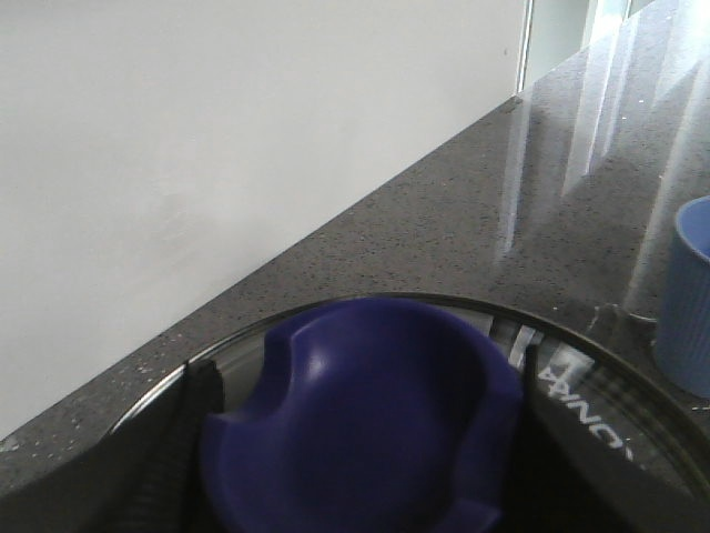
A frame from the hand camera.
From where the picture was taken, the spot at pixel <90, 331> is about thirteen inches away.
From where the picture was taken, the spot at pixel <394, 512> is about four inches away.
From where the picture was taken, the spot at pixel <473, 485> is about three inches away.
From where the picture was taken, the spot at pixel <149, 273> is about fourteen inches away.
